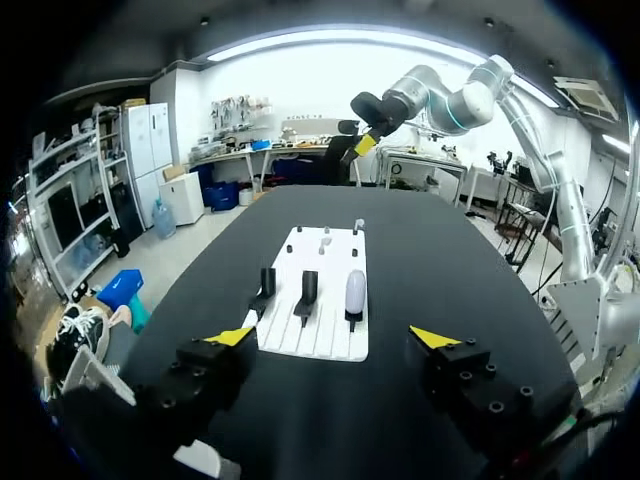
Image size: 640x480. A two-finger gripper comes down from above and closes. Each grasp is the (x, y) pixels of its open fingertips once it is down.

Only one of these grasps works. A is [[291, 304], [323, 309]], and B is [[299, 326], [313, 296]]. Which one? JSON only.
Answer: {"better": "A", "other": "finger_hits_object"}

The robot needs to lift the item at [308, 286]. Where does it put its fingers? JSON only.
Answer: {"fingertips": [[292, 303], [324, 307]]}

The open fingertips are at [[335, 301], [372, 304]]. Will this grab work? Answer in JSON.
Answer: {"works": true}

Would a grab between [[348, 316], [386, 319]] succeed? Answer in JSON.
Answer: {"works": false, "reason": "slips"}

